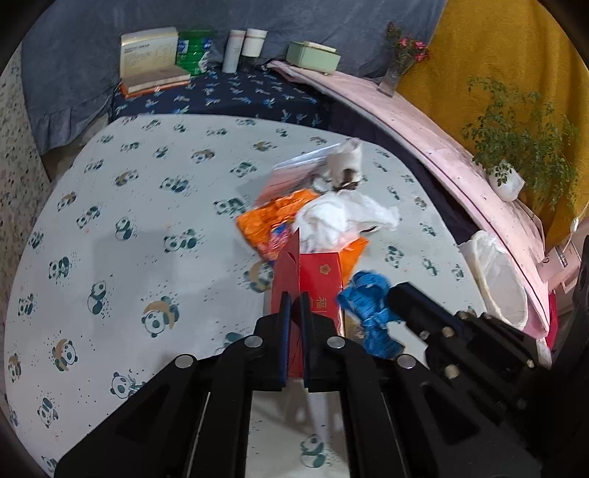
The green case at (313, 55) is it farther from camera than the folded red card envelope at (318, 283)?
yes
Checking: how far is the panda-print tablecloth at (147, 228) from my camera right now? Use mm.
201mm
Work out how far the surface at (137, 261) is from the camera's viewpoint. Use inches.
7.0in
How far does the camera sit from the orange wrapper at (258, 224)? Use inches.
8.9in
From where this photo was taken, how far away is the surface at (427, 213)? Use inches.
14.5in
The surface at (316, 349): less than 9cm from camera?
yes
